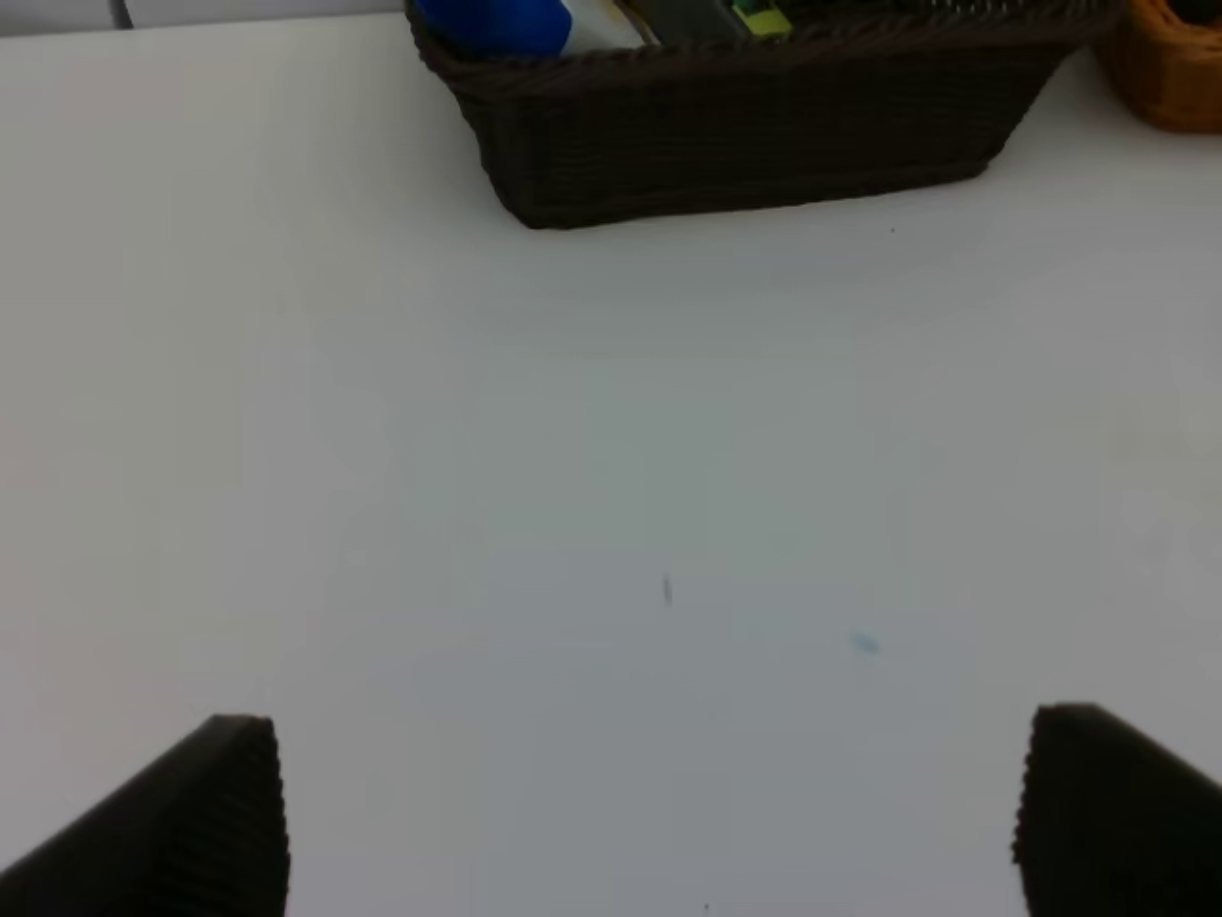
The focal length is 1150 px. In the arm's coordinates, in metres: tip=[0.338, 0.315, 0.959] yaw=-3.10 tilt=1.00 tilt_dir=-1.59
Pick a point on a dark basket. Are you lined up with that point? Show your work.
Dark basket: at (764, 144)
Going straight down, the gripper lands: below the image
Error right in the image: about 0.081 m
Error up in the image: about 0.359 m
Image right, in the arm's axes = (cos(yaw), sin(yaw)) = (cos(-3.10), sin(-3.10)) = (-0.999, -0.042)
Image up, in the arm's axes = (-sin(yaw), cos(yaw)) = (0.042, -0.999)
Move = error right * image right + error up * image up = 0.081 * (-0.999, -0.042) + 0.359 * (0.042, -0.999) = (-0.066, -0.362) m
Target = tip + move = (0.338, 0.315) + (-0.066, -0.362) = (0.272, -0.047) m
Length of the move = sqrt((-0.066)^2 + (-0.362)^2) = 0.368 m
Lined up (within 0.02 m)? 0.368 >= 0.02, so no
